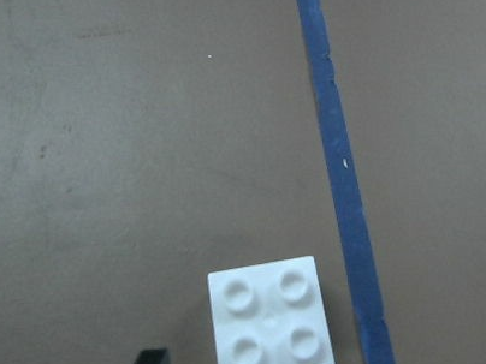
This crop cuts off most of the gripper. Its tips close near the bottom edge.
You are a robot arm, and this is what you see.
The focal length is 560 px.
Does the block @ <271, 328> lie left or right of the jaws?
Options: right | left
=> left
